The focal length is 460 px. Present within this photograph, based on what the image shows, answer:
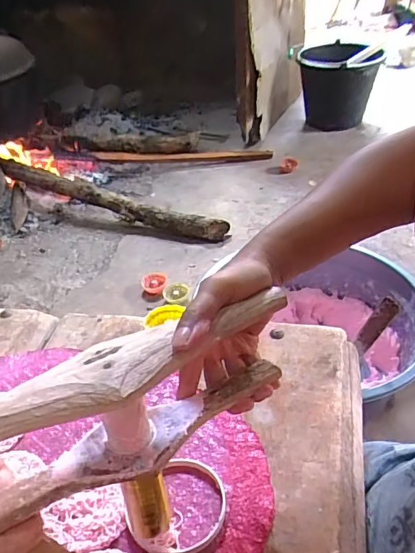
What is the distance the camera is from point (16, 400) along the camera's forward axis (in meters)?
0.28

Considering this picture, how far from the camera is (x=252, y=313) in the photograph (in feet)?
1.14

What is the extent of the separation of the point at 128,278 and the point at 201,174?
0.59m

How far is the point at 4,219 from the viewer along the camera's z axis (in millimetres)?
1512

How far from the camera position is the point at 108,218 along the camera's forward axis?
4.880 ft

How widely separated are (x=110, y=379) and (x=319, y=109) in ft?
5.45

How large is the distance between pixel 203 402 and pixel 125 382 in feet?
0.32

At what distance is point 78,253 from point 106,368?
1.10m

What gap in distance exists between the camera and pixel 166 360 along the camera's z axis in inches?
12.16

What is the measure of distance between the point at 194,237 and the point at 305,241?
0.93 metres

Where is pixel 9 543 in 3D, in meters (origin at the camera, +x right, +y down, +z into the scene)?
(-0.126, 0.170, 0.282)

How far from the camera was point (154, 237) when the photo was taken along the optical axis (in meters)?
1.35

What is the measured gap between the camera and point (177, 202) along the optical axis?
151.6cm

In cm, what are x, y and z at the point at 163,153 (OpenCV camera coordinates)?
(-15.9, -44.0, 170.9)

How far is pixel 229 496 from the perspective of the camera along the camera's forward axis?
0.41 metres

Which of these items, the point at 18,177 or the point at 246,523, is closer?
the point at 246,523

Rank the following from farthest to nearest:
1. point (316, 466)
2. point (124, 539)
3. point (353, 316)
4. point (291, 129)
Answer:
point (291, 129) > point (353, 316) > point (316, 466) > point (124, 539)

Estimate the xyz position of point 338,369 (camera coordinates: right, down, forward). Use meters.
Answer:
(0.150, 0.107, 0.527)

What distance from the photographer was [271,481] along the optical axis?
0.42 meters

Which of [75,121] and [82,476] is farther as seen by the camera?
[75,121]

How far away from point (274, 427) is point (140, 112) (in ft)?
6.12

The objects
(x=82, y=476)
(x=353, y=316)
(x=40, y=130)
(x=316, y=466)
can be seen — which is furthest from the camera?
(x=40, y=130)

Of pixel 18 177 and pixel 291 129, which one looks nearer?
pixel 18 177
